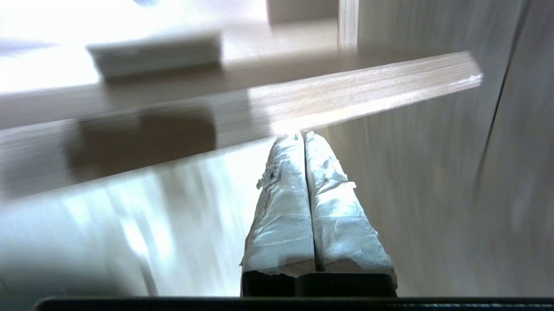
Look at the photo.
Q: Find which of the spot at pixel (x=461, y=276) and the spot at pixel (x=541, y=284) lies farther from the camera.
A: spot at pixel (x=461, y=276)
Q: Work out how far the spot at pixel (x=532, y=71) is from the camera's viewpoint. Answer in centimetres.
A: 20.9
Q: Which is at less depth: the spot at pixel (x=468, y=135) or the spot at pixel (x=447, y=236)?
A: spot at pixel (x=468, y=135)
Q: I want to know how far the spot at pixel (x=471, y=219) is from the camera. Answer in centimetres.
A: 28.7
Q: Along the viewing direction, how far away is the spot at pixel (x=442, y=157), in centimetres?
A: 30.3
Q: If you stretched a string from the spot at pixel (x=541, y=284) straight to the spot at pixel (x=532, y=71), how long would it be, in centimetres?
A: 18.3
